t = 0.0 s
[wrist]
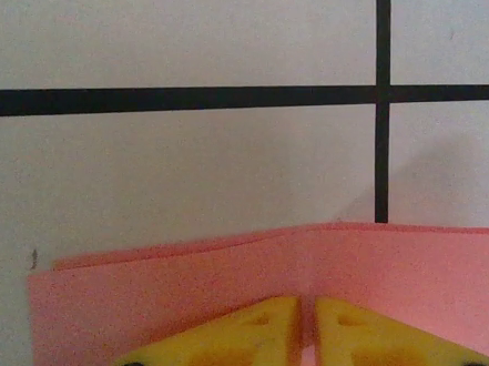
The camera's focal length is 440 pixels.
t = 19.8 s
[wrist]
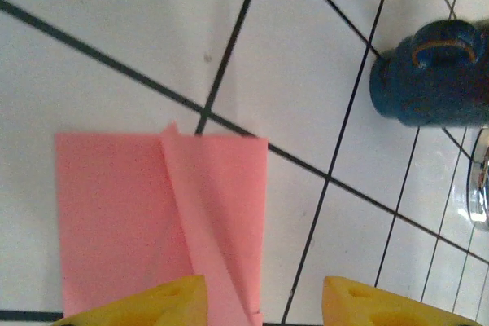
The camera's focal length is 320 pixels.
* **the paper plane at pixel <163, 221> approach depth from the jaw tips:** 5.3 centimetres
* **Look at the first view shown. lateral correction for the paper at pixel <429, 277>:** 3.0 centimetres right
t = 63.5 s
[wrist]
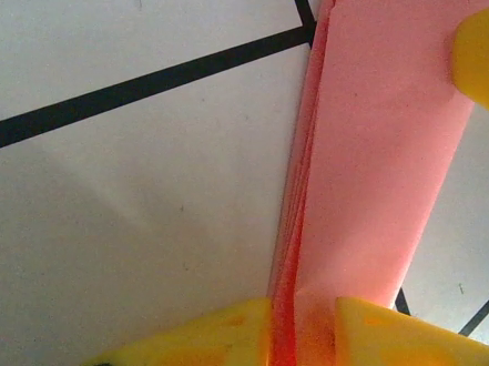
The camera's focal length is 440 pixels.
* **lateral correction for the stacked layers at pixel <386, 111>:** right
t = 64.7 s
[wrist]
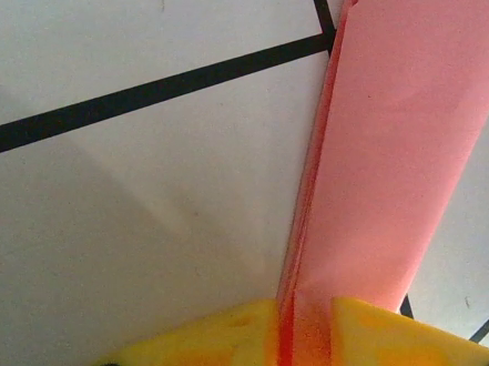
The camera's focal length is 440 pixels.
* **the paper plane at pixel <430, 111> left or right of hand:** right
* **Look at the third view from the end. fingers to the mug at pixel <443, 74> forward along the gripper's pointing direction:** 12.4 centimetres
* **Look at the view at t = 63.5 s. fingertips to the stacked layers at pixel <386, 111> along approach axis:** 2.9 centimetres
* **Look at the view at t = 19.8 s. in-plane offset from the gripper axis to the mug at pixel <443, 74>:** 10.5 centimetres right / 4.1 centimetres up
